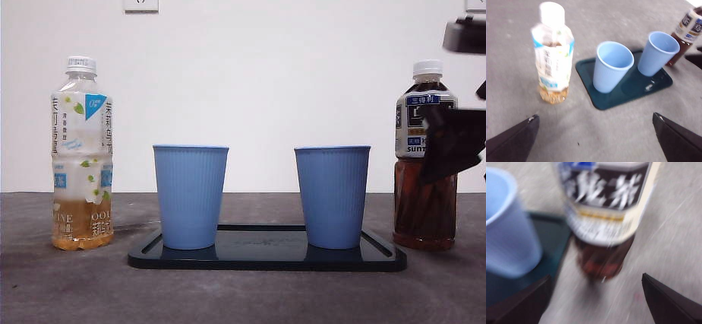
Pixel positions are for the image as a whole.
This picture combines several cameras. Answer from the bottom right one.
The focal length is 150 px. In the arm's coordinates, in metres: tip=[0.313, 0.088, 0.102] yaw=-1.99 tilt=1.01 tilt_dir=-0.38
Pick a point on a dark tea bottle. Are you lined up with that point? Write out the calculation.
Dark tea bottle: at (604, 219)
Where the gripper would land if lowered straight down: (601, 304)
Gap right in the picture ≈ 0.006 m
Gap up in the picture ≈ 0.015 m
Picture right, in the arm's axes = (cos(yaw), sin(yaw)) = (cos(-1.99), sin(-1.99)) = (-0.407, -0.913)
Picture up, in the arm's axes = (-sin(yaw), cos(yaw)) = (0.913, -0.407)
Move = gap right × picture right + gap up × picture up = 0.006 × (-0.407, -0.913) + 0.015 × (0.913, -0.407) = (0.011, -0.012) m
Goal = tip + move = (0.313, 0.088) + (0.011, -0.012) = (0.324, 0.076) m
Distance to move = √(0.011² + (-0.012)²) = 0.016 m
Lined up (within 0.02 m)? 0.016 < 0.02, so yes
